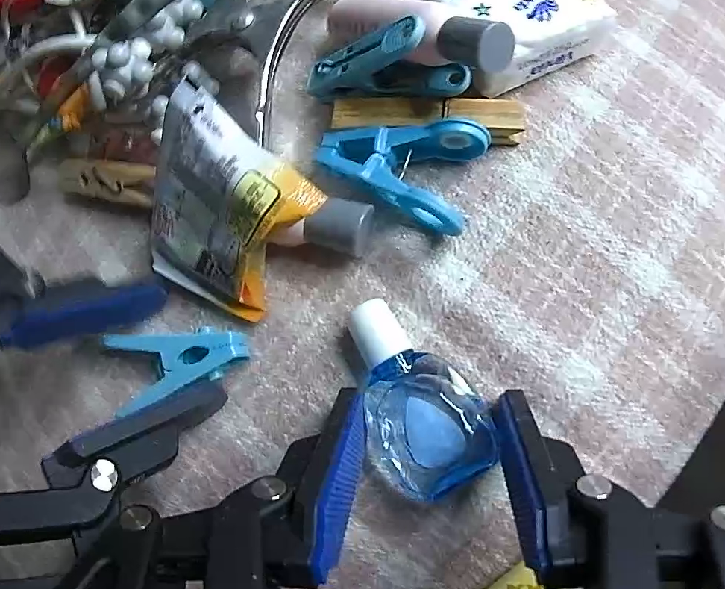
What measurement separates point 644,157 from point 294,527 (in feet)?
0.47

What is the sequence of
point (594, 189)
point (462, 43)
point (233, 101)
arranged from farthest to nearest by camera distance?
point (233, 101) > point (594, 189) > point (462, 43)

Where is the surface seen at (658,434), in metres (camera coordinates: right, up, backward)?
(0.085, -0.042, -0.110)

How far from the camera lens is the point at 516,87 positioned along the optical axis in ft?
0.45

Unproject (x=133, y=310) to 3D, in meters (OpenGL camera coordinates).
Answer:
(-0.067, -0.005, -0.124)

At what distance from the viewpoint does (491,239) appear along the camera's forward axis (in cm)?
13.0

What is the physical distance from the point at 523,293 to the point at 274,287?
0.241 ft

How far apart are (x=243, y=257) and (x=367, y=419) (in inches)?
2.03

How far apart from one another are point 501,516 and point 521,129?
0.11 m

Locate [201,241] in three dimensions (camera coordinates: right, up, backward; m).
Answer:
(-0.046, 0.014, -0.124)

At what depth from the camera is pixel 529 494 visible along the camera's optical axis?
75 mm

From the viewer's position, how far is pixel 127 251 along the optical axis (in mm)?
152

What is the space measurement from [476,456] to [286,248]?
8.1 cm

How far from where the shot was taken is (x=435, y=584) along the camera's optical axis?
11.4 centimetres

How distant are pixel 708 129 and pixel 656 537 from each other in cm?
14.0

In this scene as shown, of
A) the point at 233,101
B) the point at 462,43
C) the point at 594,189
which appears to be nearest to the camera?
the point at 462,43

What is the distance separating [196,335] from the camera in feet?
0.42

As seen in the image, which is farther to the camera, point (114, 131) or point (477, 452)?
point (114, 131)

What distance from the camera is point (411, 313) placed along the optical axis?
0.425 feet

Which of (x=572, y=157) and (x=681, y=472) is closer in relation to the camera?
(x=681, y=472)

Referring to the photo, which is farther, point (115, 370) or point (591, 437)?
point (115, 370)

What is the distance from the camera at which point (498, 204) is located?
0.13 m

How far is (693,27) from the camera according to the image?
0.426ft
